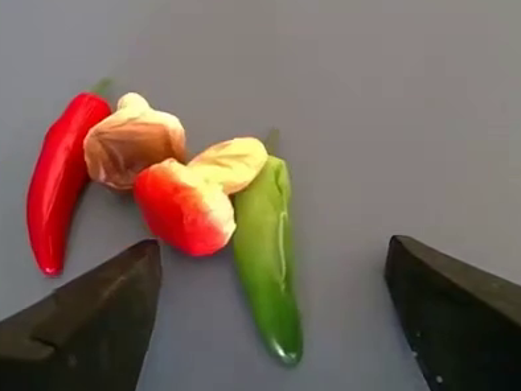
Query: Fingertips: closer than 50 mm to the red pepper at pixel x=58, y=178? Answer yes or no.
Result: no
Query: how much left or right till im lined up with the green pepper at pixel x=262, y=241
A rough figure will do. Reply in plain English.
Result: That's 4 mm to the left.
